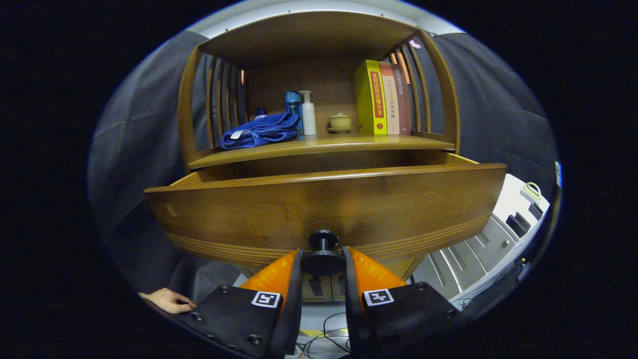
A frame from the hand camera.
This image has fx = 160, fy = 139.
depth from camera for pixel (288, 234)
I'd say 15 cm.
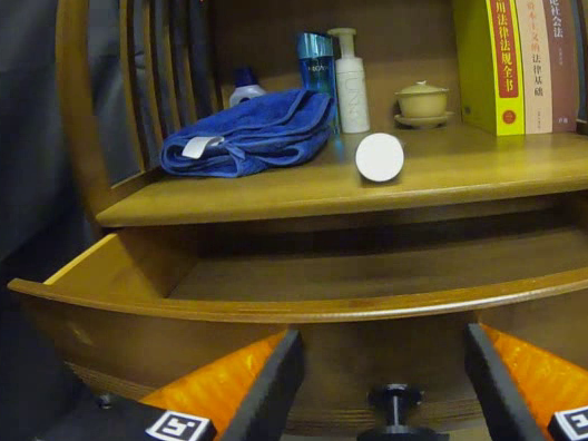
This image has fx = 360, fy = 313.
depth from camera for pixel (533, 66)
I'd say 32 cm.
